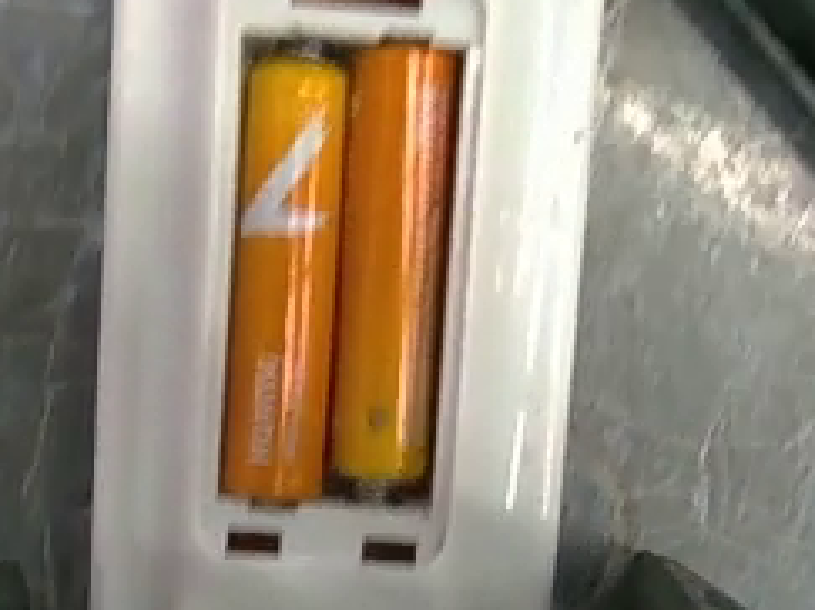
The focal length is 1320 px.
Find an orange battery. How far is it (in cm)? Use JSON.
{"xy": [290, 226], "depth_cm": 12.7}
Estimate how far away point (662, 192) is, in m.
0.146
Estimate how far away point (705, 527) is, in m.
0.151
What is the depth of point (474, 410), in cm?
12.9
